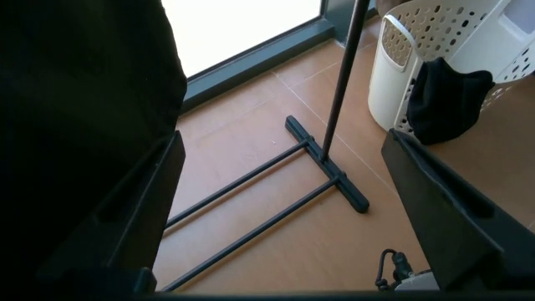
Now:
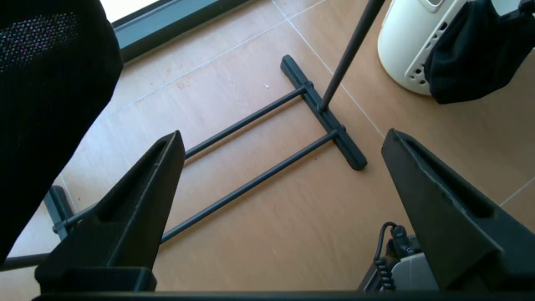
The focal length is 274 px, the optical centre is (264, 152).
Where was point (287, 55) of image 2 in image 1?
[290, 116]
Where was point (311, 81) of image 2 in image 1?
[312, 135]
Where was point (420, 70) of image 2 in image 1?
[405, 120]
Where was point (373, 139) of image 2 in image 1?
[373, 183]
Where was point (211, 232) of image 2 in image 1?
[225, 275]
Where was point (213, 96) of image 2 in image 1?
[227, 152]
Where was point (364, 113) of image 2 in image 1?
[363, 161]
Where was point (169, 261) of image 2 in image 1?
out of view
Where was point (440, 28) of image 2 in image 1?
[411, 83]
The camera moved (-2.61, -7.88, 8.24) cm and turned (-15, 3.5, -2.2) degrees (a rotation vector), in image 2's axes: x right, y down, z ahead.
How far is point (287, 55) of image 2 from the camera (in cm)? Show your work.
Match in image 1: (290, 116)
Lens distortion: small
With the camera's turn undone = (290, 116) rotated by (15, -3.5, 2.2) degrees = (277, 40)
Disparity in y = 40 - 55 = -15 px
Pixels from centre = 40 - 152 = -112 px
Depth = (focal length * move down - pixels from centre * move ahead) / disparity = (274 * (-7.88) - (-112) * 8.24) / (-15) = (-2159.12 - (-922.88)) / (-15) = -1236.24 / (-15) = 82.4 cm
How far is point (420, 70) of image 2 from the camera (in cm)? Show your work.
Match in image 1: (405, 120)
Lens distortion: small
With the camera's turn undone = (405, 120) rotated by (15, -3.5, 2.2) degrees = (395, 51)
Disparity in x = 395 - 420 = -25 px
Pixels from centre = 395 - 264 = 131 px
Depth = (focal length * move right - pixels from centre * move ahead) / disparity = (274 * (-2.61) - 131 * 8.24) / (-25) = (-715.14 - 1079.44) / (-25) = -1794.58 / (-25) = 71.8 cm
